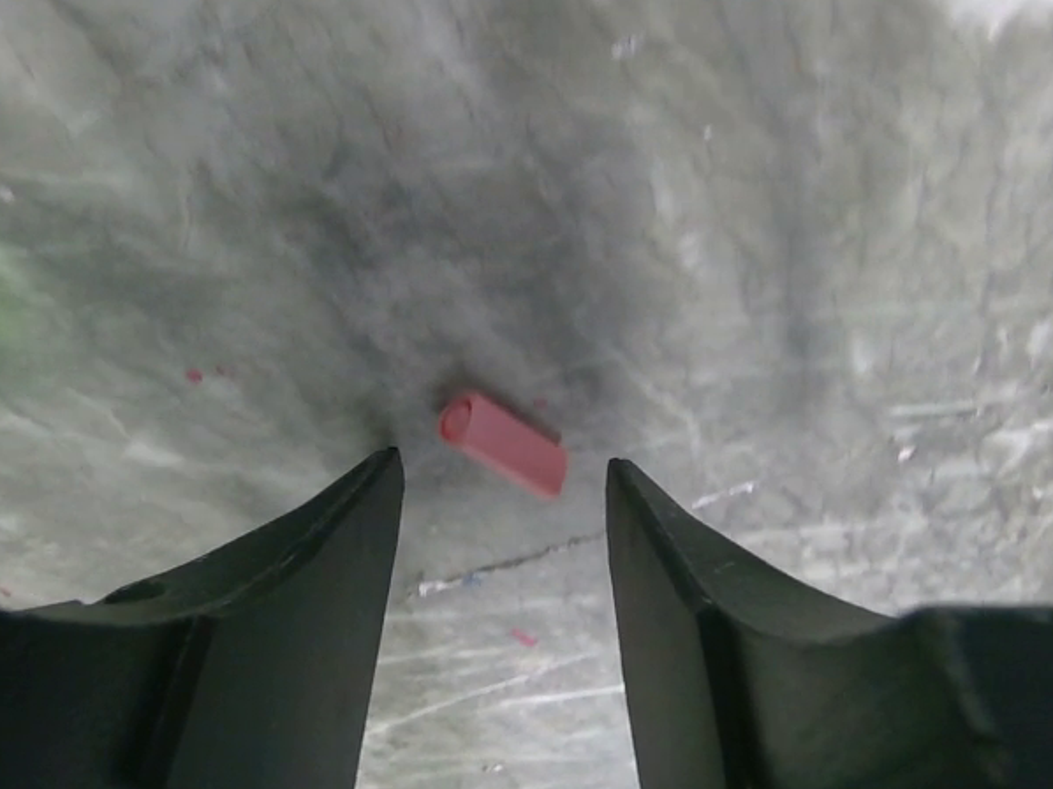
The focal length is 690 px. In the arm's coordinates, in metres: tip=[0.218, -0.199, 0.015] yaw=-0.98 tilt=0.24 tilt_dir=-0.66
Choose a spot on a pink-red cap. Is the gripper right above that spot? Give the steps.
Pink-red cap: pixel (502, 444)
Where the gripper would land: (503, 468)
Gap right in the picture: about 0.001 m
Gap up in the picture: about 0.008 m
Picture right, in the arm's axes = (cos(yaw), sin(yaw)) = (cos(-0.98), sin(-0.98)) = (0.557, -0.830)
Picture up, in the arm's axes = (-sin(yaw), cos(yaw)) = (0.830, 0.557)
Move = gap right * picture right + gap up * picture up = 0.001 * (0.557, -0.830) + 0.008 * (0.830, 0.557) = (0.007, 0.004) m
Target = tip + move = (0.218, -0.199) + (0.007, 0.004) = (0.225, -0.195) m
Length of the move = sqrt(0.007^2 + 0.004^2) = 0.008 m
Lined up (within 0.02 m)? 0.008 < 0.02, so yes
